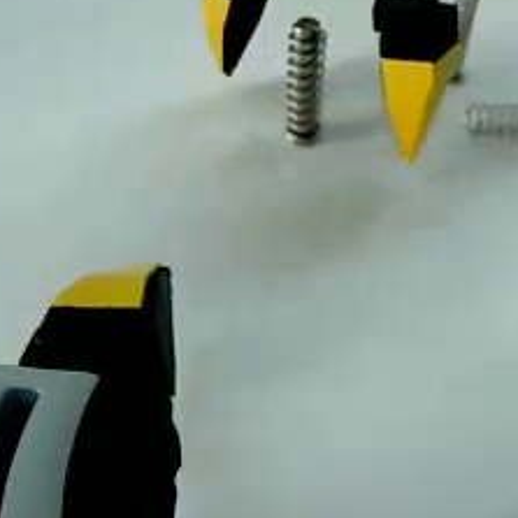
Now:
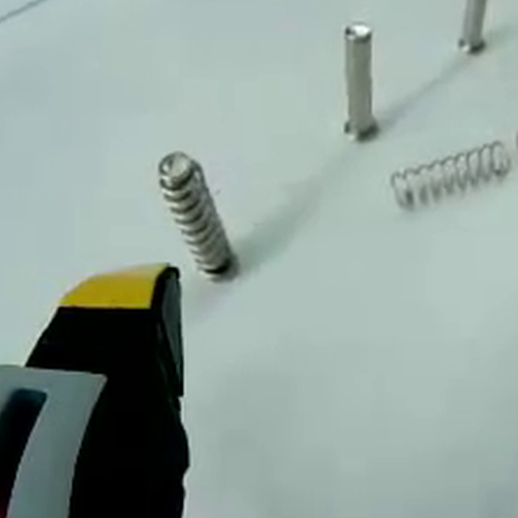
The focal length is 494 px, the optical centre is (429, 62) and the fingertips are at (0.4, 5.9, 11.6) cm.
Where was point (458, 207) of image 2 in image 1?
[516, 147]
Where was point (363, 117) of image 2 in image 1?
[453, 67]
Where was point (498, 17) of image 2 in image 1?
out of view
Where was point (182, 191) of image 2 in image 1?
[307, 46]
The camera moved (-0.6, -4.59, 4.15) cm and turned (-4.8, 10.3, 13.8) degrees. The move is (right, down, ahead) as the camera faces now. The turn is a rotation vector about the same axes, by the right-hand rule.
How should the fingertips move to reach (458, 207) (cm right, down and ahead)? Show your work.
In image 1: (516, 147)
Lens distortion: small
Without the rotation = (516, 147) rotated by (4.8, -10.3, -13.8) degrees = (439, 92)
Shift in y = 92 - 207 = -115 px
Pixels from centre = 92 - 62 = 30 px
Depth = (focal length * move down - pixels from centre * move ahead) / shift = (494 * (-4.59) - 30 * 4.15) / (-115) = (-2267.46 - 124.5) / (-115) = -2391.96 / (-115) = 20.8 cm
Right of the camera ≈ 1.3 cm
Down from the camera ≈ 6.4 cm
From the fingertips = (right, down, depth) - fingertips = (1.3, 6.4, 20.8) - (0.4, 5.9, 11.6) = (0.9, 0.5, 9.2) cm
Between the fingers? no
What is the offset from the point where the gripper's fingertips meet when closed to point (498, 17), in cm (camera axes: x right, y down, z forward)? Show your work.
In image 1: out of view, so can't triangulate
Depth by eye ≈ 34.1 cm
Right of the camera = (x - centre x) * depth / focal length = (498 - 429) * 34.1 / 494 = 4.8 cm
Down from the camera = (y - centre y) * depth / focal length = (17 - 62) * 34.1 / 494 = -3.1 cm
From the fingertips = (right, down, depth) - fingertips = (4.8, -3.1, 34.1) - (0.4, 5.9, 11.6) = (4.4, -9.0, 22.5) cm
Between the fingers? no
